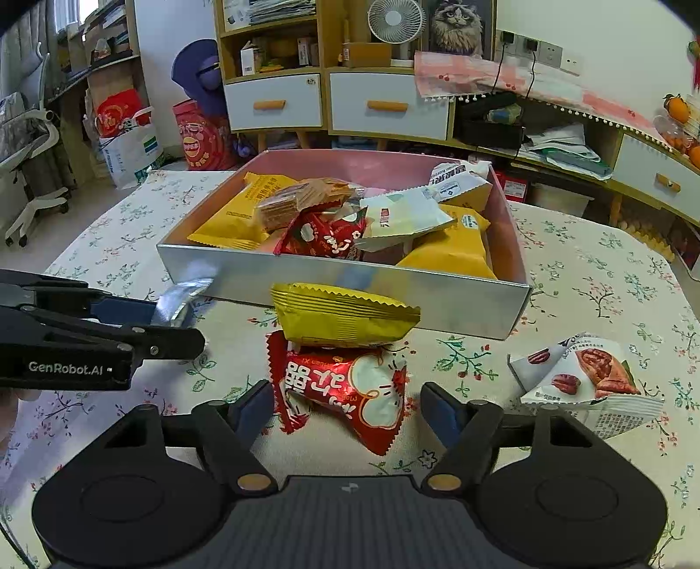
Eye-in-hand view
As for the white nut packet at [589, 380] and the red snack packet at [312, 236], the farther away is the red snack packet.
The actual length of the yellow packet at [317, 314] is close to 57 millimetres.
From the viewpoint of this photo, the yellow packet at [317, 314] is 128 millimetres away.
